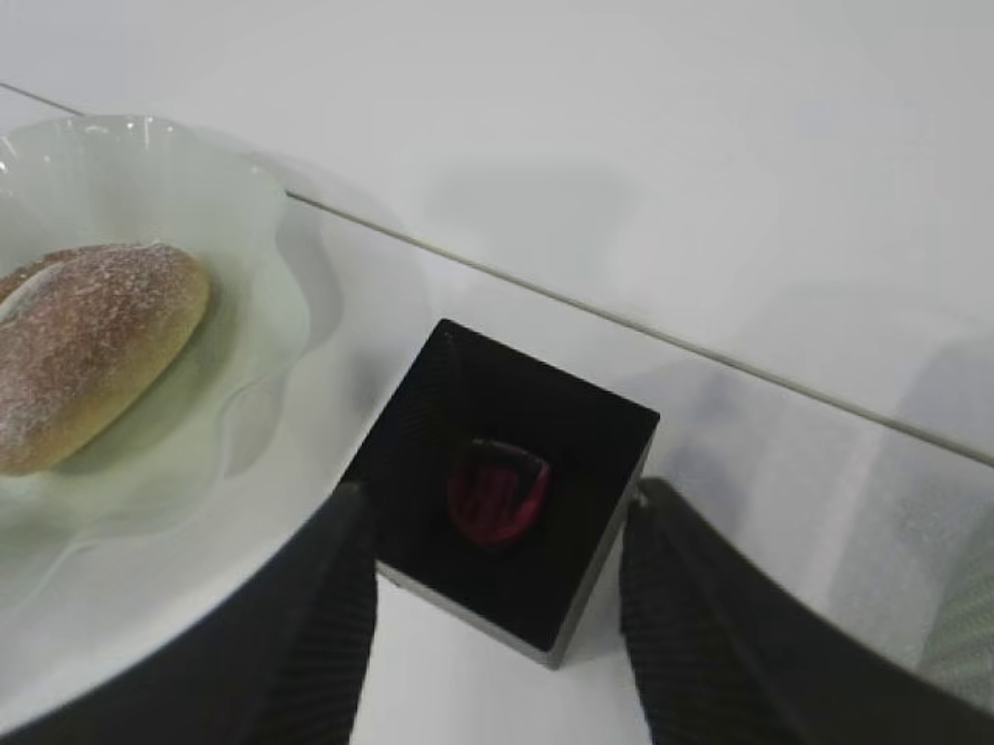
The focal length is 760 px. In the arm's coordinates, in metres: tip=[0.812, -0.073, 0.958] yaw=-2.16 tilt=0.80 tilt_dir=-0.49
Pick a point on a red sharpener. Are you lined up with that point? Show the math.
Red sharpener: at (497, 491)
Where the gripper would land if it went straight down: (535, 582)
Offset right in the picture ≈ -0.013 m
Offset up in the picture ≈ 0.034 m
Picture right, in the arm's axes = (cos(yaw), sin(yaw)) = (cos(-2.16), sin(-2.16)) = (-0.556, -0.831)
Picture up, in the arm's axes = (-sin(yaw), cos(yaw)) = (0.831, -0.556)
Move = offset right × picture right + offset up × picture up = -0.013 × (-0.556, -0.831) + 0.034 × (0.831, -0.556) = (0.035, -0.008) m
New position = tip + move = (0.812, -0.073) + (0.035, -0.008) = (0.847, -0.081) m
Length of the move = √(0.035² + (-0.008)²) = 0.036 m
Lined up (within 0.02 m)? 0.036 ≥ 0.02, so no
